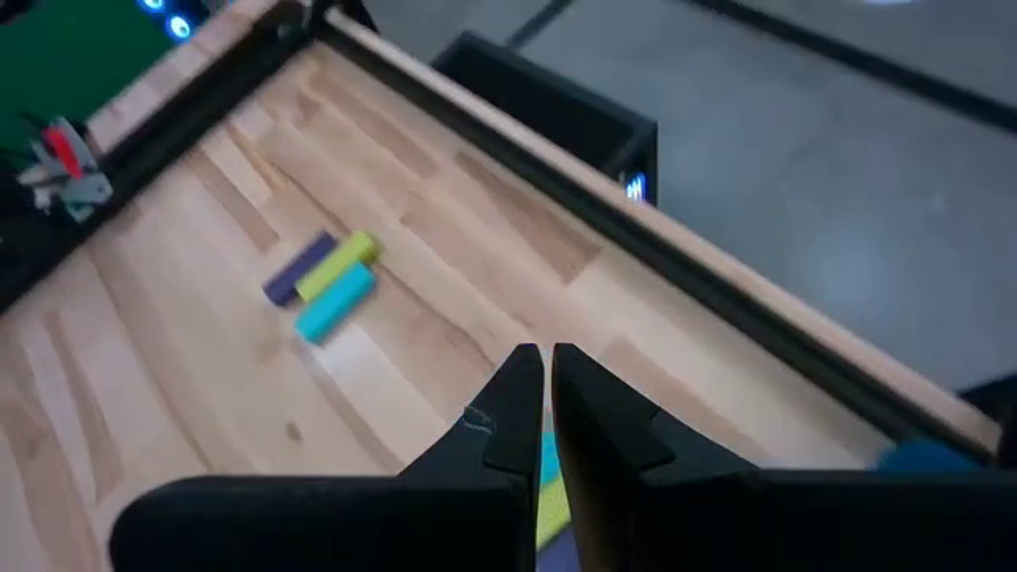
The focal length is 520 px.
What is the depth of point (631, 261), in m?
0.390
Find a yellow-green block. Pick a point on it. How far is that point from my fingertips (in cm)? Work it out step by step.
Where the fingertips would meet: pixel (556, 369), depth ≈ 10.9 cm
Yellow-green block: pixel (358, 248), depth ≈ 44.6 cm
Forward = object depth − fingertip depth = 44.6 − 10.9 = 33.7 cm
Right of the fingertips ≈ -13.7 cm
Down from the fingertips ≈ -4.6 cm
Straight-line distance = √(forward² + right² + down²) = √(33.7² + (-13.7)² + (-4.6)²) = 36.7 cm
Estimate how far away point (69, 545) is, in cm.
41.2
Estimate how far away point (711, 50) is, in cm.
152.1
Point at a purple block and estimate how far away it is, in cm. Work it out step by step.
Pixel: (280, 286)
Edges: (271, 300), (335, 240)
Size in the image = √((335 − 271)² + (300 − 240)²) = 88 px
Actual size ≈ 7.5 cm
Depth = focal length × actual size / size in the image = 520 × 7.5 / 88 = 44.3 cm
